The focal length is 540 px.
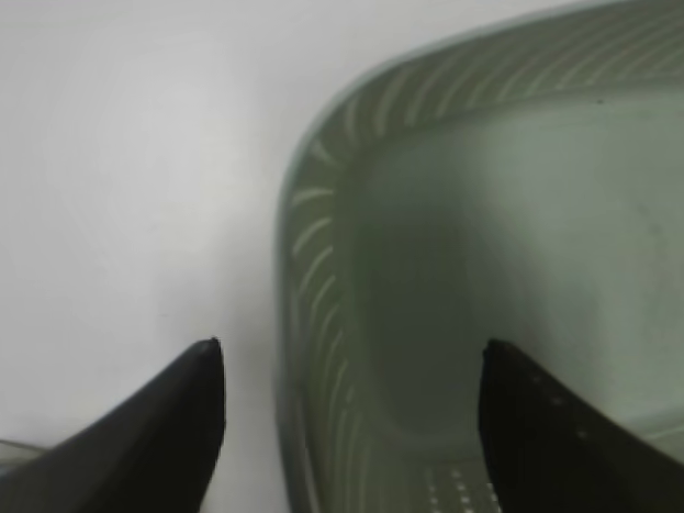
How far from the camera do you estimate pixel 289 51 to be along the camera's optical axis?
0.18m

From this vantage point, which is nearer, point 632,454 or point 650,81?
point 632,454

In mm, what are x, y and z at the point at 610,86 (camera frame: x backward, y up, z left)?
(-184, 58, -92)

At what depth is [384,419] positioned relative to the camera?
19.7cm

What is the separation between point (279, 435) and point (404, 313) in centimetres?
6.3

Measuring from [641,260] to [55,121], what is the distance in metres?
0.20

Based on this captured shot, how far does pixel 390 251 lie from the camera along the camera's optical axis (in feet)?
0.61

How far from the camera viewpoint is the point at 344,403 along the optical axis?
19.4cm

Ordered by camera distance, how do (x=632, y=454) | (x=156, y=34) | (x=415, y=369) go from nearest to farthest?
(x=632, y=454) < (x=156, y=34) < (x=415, y=369)

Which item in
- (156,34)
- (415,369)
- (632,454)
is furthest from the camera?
(415,369)

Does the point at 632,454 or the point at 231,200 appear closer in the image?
the point at 632,454

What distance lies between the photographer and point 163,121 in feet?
0.58

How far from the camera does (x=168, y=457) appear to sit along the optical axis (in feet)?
0.29

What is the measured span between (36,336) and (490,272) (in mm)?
156

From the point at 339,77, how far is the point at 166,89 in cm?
5.7

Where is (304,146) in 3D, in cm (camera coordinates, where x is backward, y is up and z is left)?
(-18.1, 3.7, 1.3)

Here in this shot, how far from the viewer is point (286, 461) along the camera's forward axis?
0.649 ft

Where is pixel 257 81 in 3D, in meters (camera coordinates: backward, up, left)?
(-0.176, 0.058, 0.028)

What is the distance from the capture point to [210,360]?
10.7cm

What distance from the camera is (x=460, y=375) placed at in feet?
0.64

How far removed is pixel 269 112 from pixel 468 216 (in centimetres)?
7.7

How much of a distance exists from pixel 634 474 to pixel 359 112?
0.14 meters

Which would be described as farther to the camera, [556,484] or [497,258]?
[497,258]
